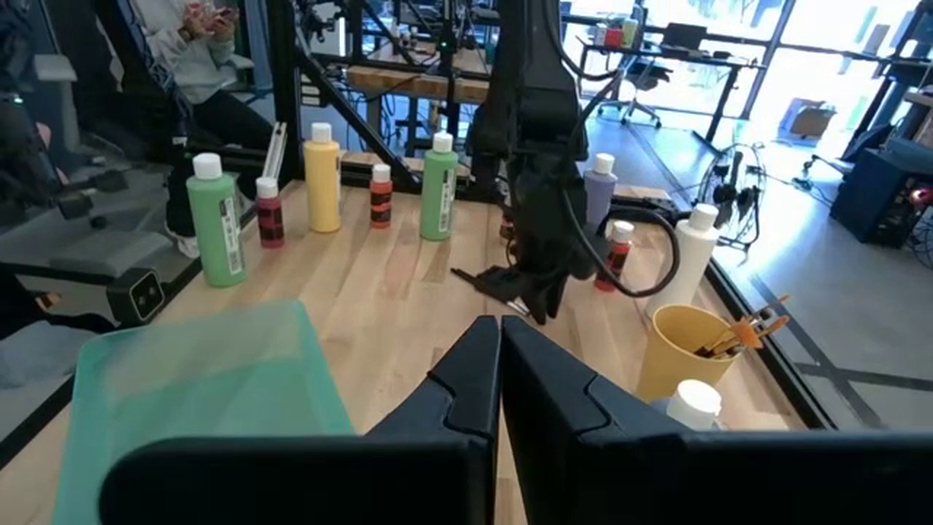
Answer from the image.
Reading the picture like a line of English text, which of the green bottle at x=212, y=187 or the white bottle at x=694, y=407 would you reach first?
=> the green bottle
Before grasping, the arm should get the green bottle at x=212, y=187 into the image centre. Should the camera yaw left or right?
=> left
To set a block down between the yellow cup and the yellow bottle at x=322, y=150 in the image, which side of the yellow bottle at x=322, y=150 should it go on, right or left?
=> right
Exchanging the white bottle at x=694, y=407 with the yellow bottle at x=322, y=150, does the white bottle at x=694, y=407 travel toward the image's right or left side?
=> left
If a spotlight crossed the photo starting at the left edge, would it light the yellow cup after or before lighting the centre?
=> after
